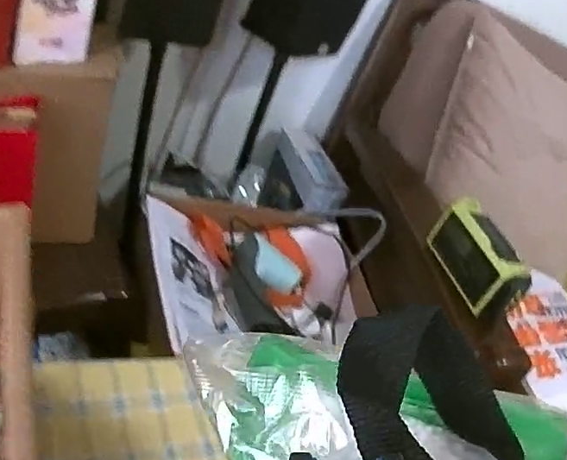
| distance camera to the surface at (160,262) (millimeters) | 692 |
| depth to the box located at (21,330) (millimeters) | 257 |
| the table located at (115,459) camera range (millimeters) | 332 |
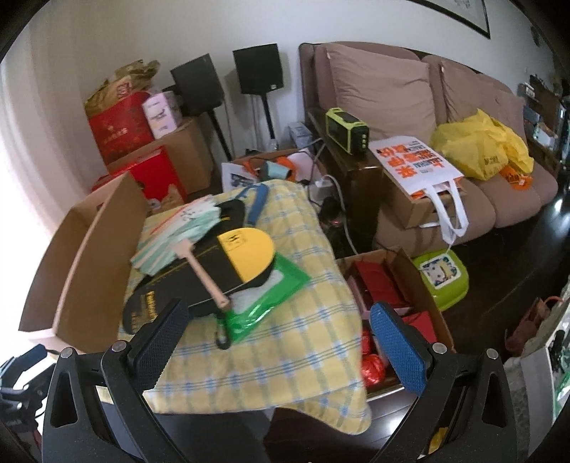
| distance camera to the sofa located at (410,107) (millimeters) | 699 |
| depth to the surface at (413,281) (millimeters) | 479 |
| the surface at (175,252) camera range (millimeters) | 282 |
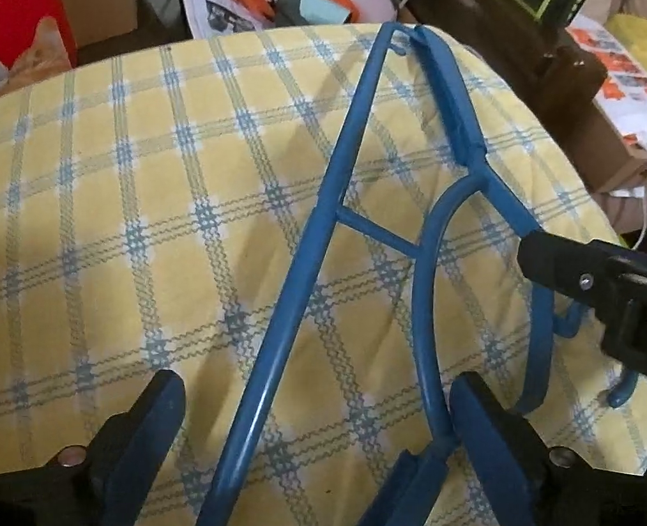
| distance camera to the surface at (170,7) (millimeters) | 768 |
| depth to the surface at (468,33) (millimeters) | 441 |
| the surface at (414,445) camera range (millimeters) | 120 |
